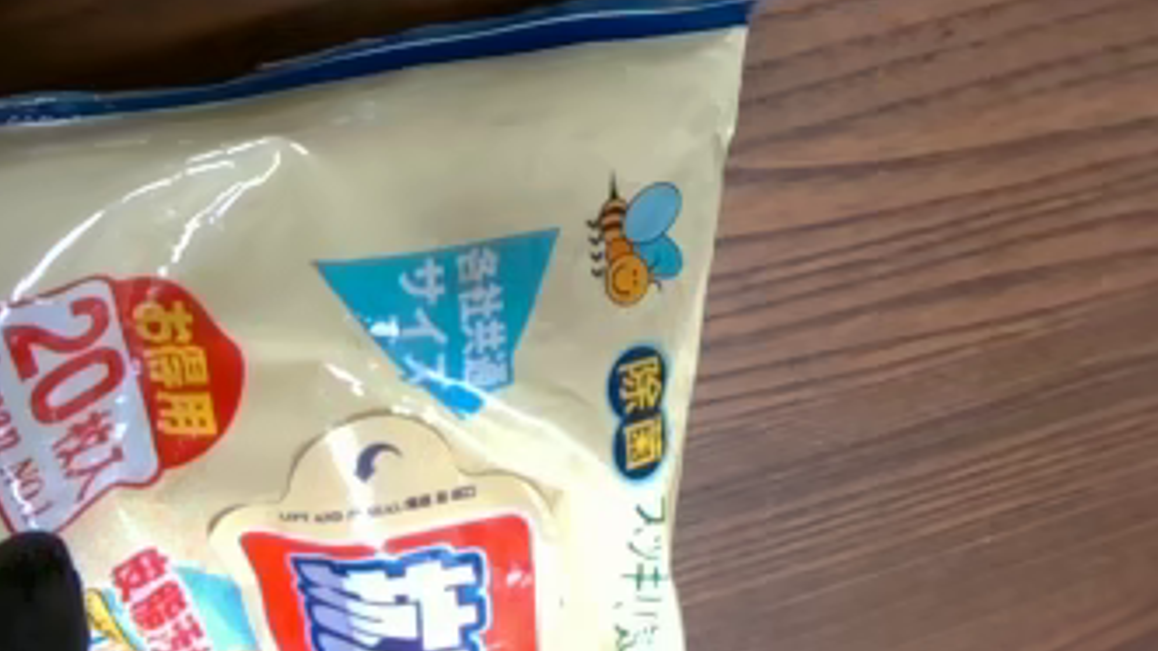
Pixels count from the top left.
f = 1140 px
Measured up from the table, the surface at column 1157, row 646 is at 0.000 metres.
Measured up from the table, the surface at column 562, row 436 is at 0.036 metres.
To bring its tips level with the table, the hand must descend 0.094 metres.
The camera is 0.157 metres above the table.
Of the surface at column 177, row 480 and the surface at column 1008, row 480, the surface at column 1008, row 480 is lower.
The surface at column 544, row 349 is 0.033 metres above the table.
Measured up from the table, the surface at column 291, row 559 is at 0.032 metres.
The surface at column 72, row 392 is 0.028 metres above the table.
